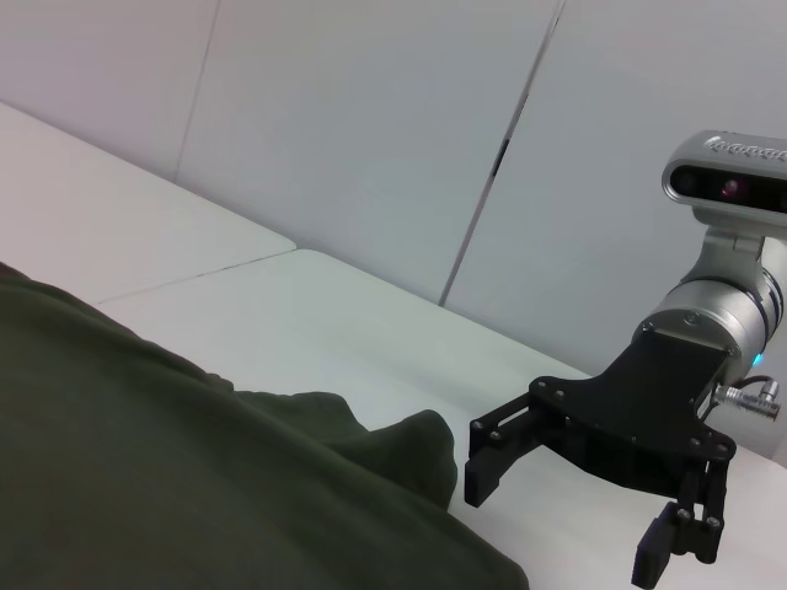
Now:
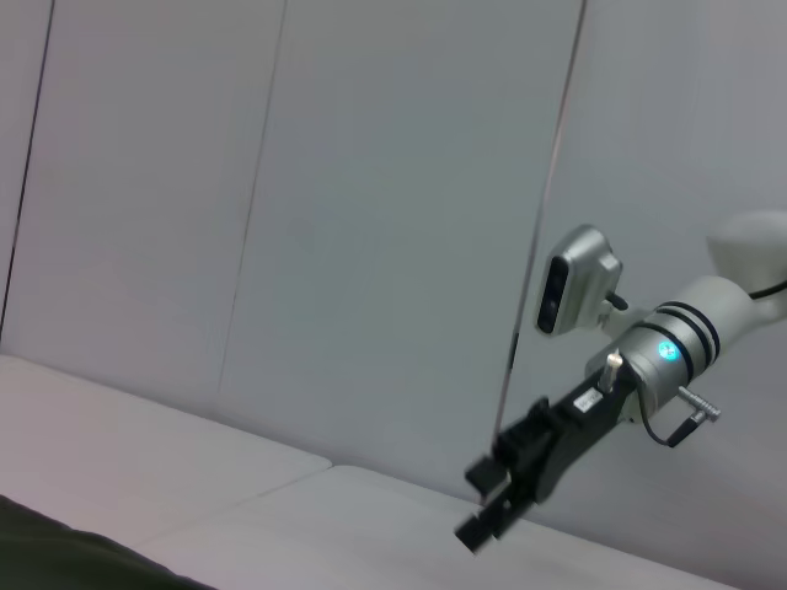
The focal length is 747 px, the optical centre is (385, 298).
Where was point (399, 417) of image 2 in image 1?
[370, 209]
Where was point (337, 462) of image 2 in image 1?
[301, 246]
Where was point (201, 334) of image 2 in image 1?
[167, 89]
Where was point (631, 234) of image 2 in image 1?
[650, 47]
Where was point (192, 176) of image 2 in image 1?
out of view
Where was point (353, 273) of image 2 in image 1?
[342, 46]
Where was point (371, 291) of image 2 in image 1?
[360, 70]
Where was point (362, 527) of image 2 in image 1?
[325, 313]
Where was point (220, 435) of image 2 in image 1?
[183, 201]
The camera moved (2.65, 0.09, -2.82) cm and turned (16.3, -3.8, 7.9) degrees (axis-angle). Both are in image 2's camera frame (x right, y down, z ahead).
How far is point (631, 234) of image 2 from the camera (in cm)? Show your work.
Same point in image 1: (650, 47)
Lens distortion: small
Without the rotation = (650, 47) rotated by (-16.3, 3.8, -7.9) degrees = (668, 229)
Disparity in x = 668 - 631 = 37 px
Pixels from centre = 668 - 385 = 283 px
Depth = (focal length * move right - pixels from centre * move ahead) / disparity = (747 * 2.65 - 283 * (-2.82)) / 37 = (1979.55 - (-798.06)) / 37 = 2777.61 / 37 = 75.1 cm
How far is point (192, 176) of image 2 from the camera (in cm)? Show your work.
Same point in image 1: out of view, so can't triangulate
Estimated depth ~ 95.2 cm
